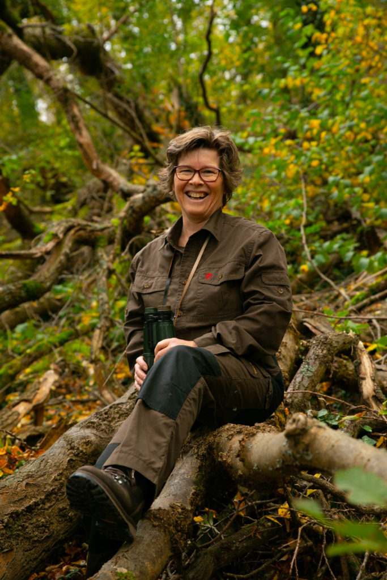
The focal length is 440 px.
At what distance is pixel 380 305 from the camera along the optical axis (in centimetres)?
430

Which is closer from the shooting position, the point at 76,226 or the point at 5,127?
the point at 76,226

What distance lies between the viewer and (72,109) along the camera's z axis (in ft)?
22.1

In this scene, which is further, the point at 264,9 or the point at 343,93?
the point at 264,9

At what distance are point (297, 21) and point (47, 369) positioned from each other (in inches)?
206

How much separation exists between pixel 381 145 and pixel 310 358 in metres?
3.74

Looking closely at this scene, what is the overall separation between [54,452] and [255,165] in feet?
18.8

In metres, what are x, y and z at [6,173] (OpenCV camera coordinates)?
(-3.02, -1.88, 7.12)

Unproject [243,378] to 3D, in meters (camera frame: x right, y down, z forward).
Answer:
(0.24, 0.42, 2.07)

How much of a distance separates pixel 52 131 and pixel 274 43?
5.53 metres

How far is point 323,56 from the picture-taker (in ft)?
17.7

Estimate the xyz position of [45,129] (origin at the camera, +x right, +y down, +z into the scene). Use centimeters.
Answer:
(-365, -394, 1086)

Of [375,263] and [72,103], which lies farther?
[72,103]

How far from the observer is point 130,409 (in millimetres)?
2895

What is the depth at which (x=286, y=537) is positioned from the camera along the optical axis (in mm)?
2322

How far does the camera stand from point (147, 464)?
5.52ft

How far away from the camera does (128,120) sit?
9711 mm

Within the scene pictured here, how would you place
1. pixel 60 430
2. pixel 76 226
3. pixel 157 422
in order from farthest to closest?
pixel 76 226, pixel 60 430, pixel 157 422

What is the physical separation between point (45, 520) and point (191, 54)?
10818 mm

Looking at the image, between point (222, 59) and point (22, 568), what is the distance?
1115 centimetres

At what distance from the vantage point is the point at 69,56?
8.61m

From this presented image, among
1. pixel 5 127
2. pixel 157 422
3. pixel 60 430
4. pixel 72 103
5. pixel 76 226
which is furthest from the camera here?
pixel 5 127

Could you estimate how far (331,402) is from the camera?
3.21 m
